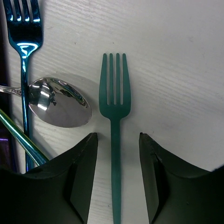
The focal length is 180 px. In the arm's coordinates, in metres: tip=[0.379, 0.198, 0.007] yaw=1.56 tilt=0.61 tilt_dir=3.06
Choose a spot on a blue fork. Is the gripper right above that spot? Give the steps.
Blue fork: at (23, 42)
Going straight down, the gripper lands at: (117, 136)
Offset right in the picture ≈ -0.065 m
Offset up in the picture ≈ 0.073 m
Picture right, in the arm's axes = (cos(yaw), sin(yaw)) = (cos(1.56), sin(1.56)) = (0.011, 1.000)
Picture up, in the arm's axes = (-sin(yaw), cos(yaw)) = (-1.000, 0.011)
Move = offset right × picture right + offset up × picture up = -0.065 × (0.011, 1.000) + 0.073 × (-1.000, 0.011) = (-0.074, -0.064) m
Goal = tip + move = (0.379, 0.198) + (-0.074, -0.064) = (0.305, 0.134) m
Length of the move = √((-0.074)² + (-0.064)²) = 0.098 m
Lined up (within 0.02 m)? 0.098 ≥ 0.02, so no
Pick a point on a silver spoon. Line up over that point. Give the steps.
Silver spoon: at (61, 109)
Going straight down, the gripper lands at: (117, 136)
Offset right in the picture ≈ -0.041 m
Offset up in the picture ≈ 0.026 m
Picture right, in the arm's axes = (cos(yaw), sin(yaw)) = (cos(1.56), sin(1.56)) = (0.011, 1.000)
Picture up, in the arm's axes = (-sin(yaw), cos(yaw)) = (-1.000, 0.011)
Move = offset right × picture right + offset up × picture up = -0.041 × (0.011, 1.000) + 0.026 × (-1.000, 0.011) = (-0.026, -0.041) m
Goal = tip + move = (0.379, 0.198) + (-0.026, -0.041) = (0.353, 0.157) m
Length of the move = √((-0.026)² + (-0.041)²) = 0.049 m
Lined up before moving (within 0.02 m)? 0.049 ≥ 0.02, so no
